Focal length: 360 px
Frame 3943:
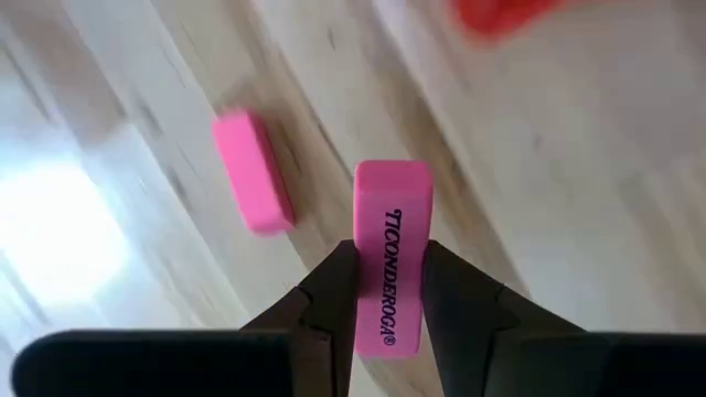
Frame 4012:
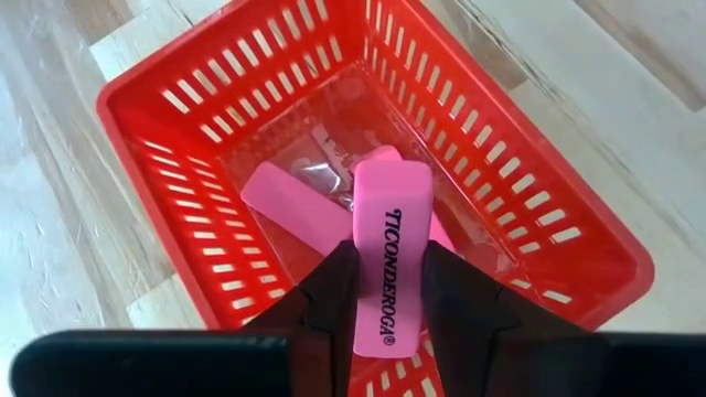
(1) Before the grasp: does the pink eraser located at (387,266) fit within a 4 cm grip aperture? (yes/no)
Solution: yes
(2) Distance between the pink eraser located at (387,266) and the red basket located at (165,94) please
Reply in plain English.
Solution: Around 11.2 cm, point to point.
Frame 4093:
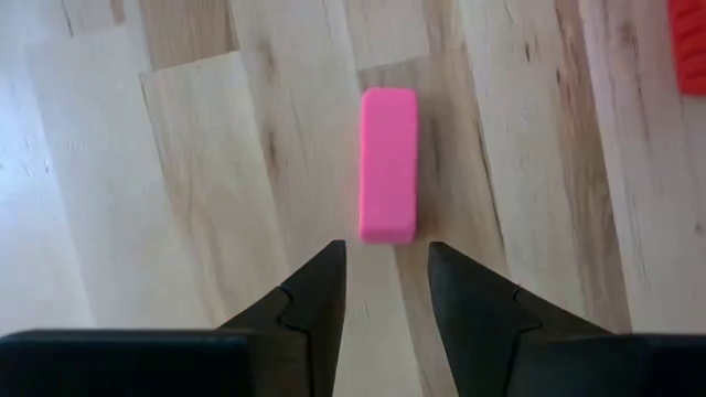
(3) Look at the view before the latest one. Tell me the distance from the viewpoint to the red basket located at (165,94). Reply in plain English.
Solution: The camera is 13.9 cm from the red basket located at (165,94).
